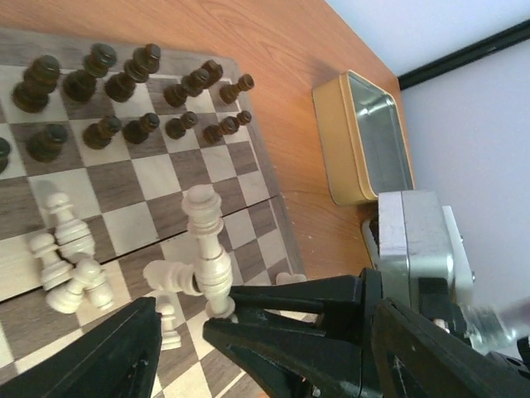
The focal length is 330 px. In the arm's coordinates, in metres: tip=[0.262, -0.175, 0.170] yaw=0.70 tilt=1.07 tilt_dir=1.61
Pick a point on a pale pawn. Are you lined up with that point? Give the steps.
Pale pawn: pixel (65, 298)
Where the gripper would land if lowered vertically: (90, 314)
Gap right in the image ≈ -0.018 m
Gap up in the image ≈ 0.008 m
Image right, in the arm's axes = (cos(yaw), sin(yaw)) = (cos(0.70), sin(0.70)) = (0.765, 0.644)
Image up, in the arm's axes = (-sin(yaw), cos(yaw)) = (-0.644, 0.765)
Move = gap right · image right + gap up · image up = -0.018 · (0.765, 0.644) + 0.008 · (-0.644, 0.765) = (-0.019, -0.005) m
New position = tip + move = (0.262, -0.175) + (-0.019, -0.005) = (0.243, -0.180) m
Length of the move = √((-0.019)² + (-0.005)²) = 0.01965 m
Lined up (within 0.02 m)? 0.01965 < 0.02, so yes
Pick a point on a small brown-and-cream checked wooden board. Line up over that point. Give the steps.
Small brown-and-cream checked wooden board: pixel (126, 188)
Where the gripper would land if lowered vertically: (90, 314)
Gap right in the image ≈ 0.010 m
Gap up in the image ≈ 0.078 m
Image right, in the arm's axes = (cos(yaw), sin(yaw)) = (cos(0.70), sin(0.70)) = (0.765, 0.644)
Image up, in the arm's axes = (-sin(yaw), cos(yaw)) = (-0.644, 0.765)
Move = gap right · image right + gap up · image up = 0.010 · (0.765, 0.644) + 0.078 · (-0.644, 0.765) = (-0.043, 0.066) m
New position = tip + move = (0.262, -0.175) + (-0.043, 0.066) = (0.219, -0.109) m
Length of the move = √((-0.043)² + 0.066²) = 0.079 m
Already lined up (within 0.02 m)? 0.079 ≥ 0.02, so no
